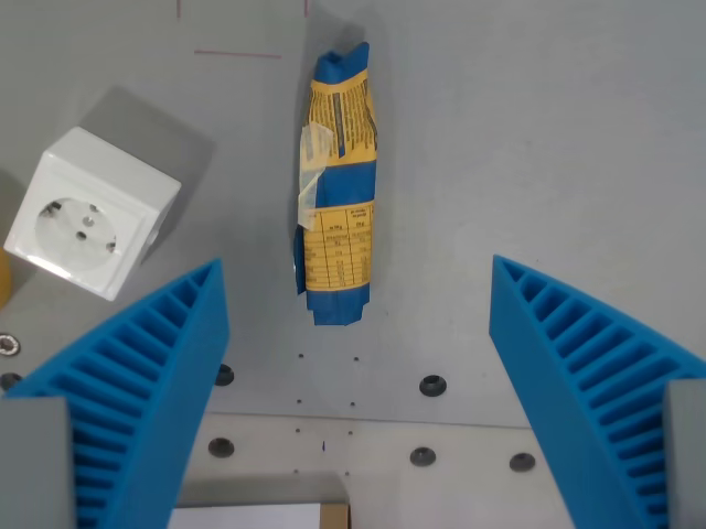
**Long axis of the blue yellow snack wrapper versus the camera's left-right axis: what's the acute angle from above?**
88 degrees

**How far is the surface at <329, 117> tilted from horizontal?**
15 degrees

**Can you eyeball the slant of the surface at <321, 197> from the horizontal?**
7 degrees

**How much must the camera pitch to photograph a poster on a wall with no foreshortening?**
65 degrees

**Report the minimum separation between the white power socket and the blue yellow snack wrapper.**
66 mm

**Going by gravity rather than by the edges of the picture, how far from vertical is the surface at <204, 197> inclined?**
90 degrees

